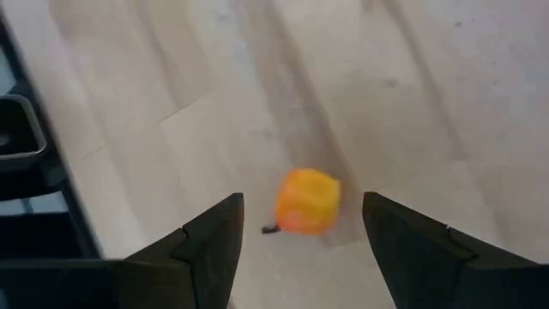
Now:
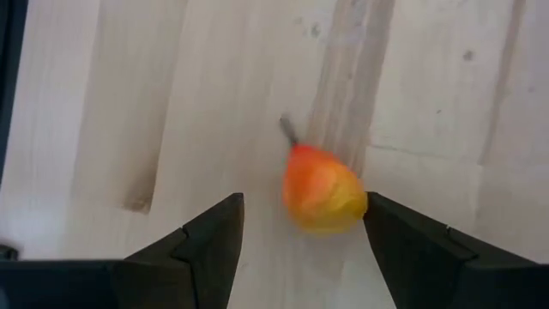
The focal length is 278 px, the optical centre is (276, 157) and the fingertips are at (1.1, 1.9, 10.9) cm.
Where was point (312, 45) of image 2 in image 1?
[273, 144]
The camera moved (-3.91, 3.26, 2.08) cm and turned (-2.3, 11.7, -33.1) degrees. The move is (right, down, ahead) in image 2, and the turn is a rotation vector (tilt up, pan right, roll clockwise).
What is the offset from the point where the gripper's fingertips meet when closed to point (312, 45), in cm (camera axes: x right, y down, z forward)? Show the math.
Same point in image 1: (273, 144)
Lens distortion: small
With the camera's turn undone = (273, 144) rotated by (2.3, -11.7, 33.1) degrees = (229, 117)
Disparity in x = 229 - 312 = -83 px
Pixels from centre = 229 - 276 = -47 px
Depth = (focal length · move right - pixels from centre · move ahead) / disparity = (278 · (-3.91) - (-47) · 2.08) / (-83) = (-1086.98 - (-97.76)) / (-83) = -989.22 / (-83) = 11.9 cm
Right of the camera = (x - centre x) · depth / focal length = (312 - 276) · 11.9 / 278 = 1.5 cm
Down from the camera = (y - centre y) · depth / focal length = (45 - 157) · 11.9 / 278 = -4.8 cm
From the fingertips = (right, down, depth) - fingertips = (1.5, -4.8, 11.9) - (1.1, 1.9, 10.9) = (0.4, -6.7, 1.0) cm
Between the fingers? no
